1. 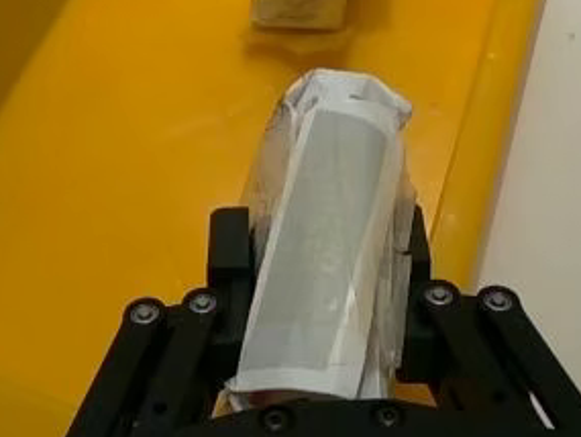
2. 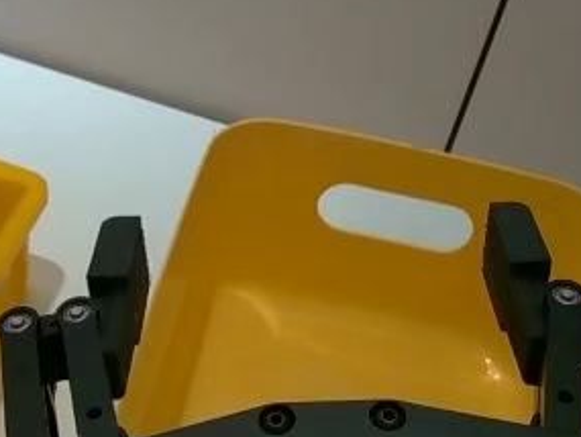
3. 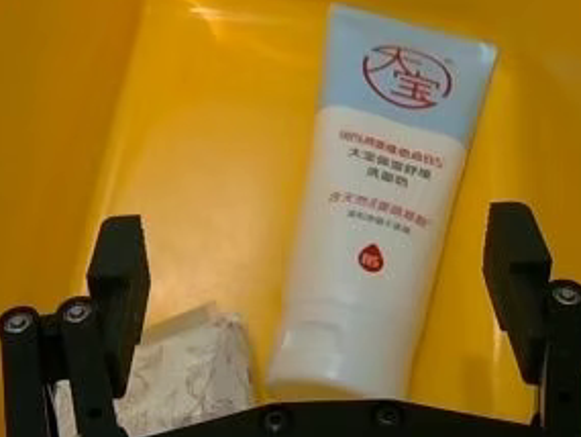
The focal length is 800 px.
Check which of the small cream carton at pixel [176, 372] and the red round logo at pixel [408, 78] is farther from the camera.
That would be the red round logo.
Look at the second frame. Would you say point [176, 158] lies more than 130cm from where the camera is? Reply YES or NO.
NO
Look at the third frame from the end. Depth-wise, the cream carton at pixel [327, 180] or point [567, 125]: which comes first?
The cream carton at pixel [327, 180] is in front.
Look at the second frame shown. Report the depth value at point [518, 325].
Close to 16.2cm.
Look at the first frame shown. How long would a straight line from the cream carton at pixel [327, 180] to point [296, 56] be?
Looks like 14.5cm.
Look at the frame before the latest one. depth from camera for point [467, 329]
It's 45.0cm away.
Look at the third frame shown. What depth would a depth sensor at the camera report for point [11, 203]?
Its depth is about 26.0cm.
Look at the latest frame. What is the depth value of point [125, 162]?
Depth: 33.3cm.
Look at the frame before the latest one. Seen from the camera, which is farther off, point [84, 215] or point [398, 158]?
Point [84, 215] is the more distant one.
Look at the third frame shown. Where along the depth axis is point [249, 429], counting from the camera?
About 12.1cm.
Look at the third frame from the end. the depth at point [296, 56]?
It's about 28.0cm away.
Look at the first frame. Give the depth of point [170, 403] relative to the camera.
Close to 13.5cm.
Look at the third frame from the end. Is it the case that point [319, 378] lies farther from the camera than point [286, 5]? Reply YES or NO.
NO
